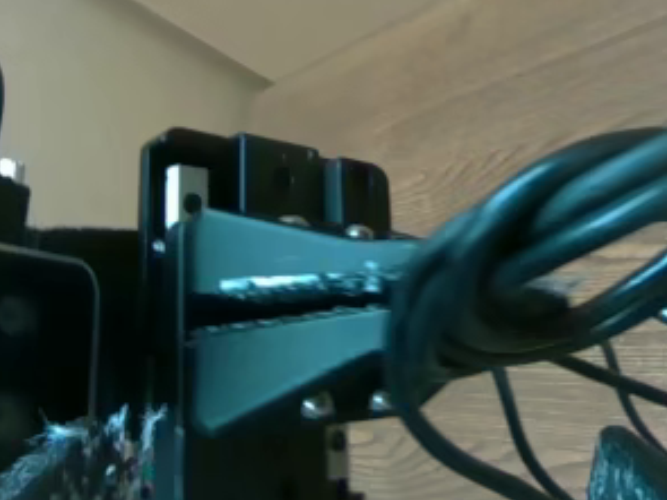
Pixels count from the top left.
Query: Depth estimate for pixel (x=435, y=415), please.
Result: 68cm
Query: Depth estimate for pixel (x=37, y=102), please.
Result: 108cm
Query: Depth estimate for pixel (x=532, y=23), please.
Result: 76cm
